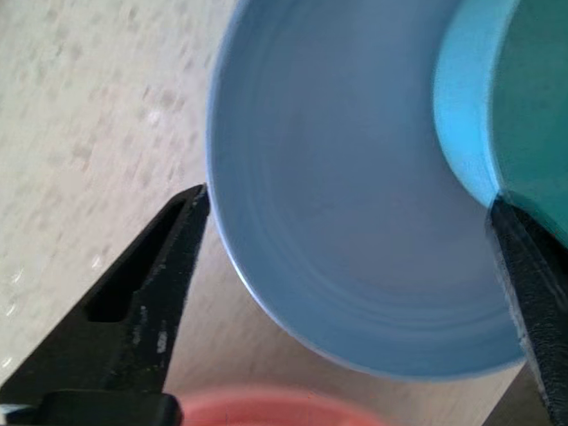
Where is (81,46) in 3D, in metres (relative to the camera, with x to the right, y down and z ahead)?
(-0.076, -0.063, 0.162)

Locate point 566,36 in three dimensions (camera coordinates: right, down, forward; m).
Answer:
(0.119, -0.075, 0.169)

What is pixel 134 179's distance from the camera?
17.6cm

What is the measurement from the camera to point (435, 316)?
200 mm

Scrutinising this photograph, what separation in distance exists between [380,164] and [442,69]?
0.046 meters

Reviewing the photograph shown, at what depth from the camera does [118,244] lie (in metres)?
0.183

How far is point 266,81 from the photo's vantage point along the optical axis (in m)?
0.166

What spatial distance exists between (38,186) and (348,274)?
13.6cm

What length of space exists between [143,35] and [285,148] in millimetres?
70

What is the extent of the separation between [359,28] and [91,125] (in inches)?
4.43

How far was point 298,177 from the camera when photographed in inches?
7.12

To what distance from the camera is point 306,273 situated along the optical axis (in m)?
0.184

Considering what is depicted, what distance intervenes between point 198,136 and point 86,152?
0.044m

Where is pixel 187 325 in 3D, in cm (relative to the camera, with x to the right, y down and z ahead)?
(-4.6, 5.3, 20.0)

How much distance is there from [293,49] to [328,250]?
0.086 meters

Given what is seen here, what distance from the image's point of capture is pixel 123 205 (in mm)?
179

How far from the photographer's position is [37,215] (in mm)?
176

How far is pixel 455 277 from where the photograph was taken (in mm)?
202
